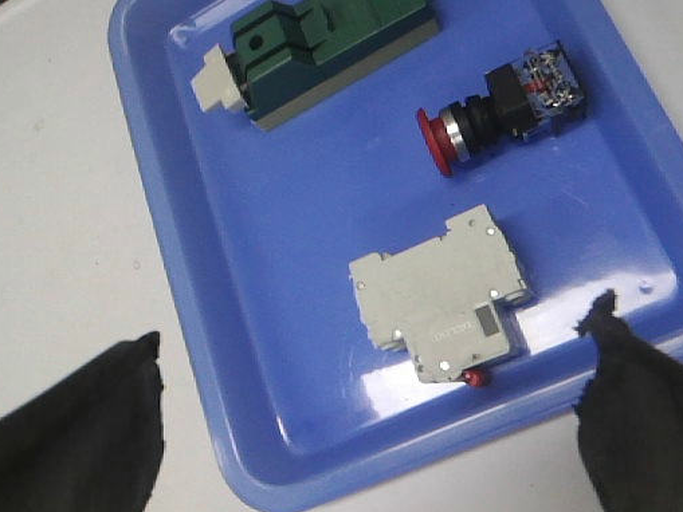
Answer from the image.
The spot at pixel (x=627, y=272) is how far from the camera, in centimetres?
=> About 30 centimetres
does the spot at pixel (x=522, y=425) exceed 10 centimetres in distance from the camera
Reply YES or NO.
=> YES
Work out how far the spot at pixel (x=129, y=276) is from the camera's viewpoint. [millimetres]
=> About 421 millimetres
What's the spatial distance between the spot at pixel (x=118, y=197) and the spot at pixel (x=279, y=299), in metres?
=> About 0.14 metres
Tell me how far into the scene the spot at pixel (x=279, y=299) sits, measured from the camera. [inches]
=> About 15 inches
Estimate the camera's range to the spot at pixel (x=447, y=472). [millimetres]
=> About 323 millimetres
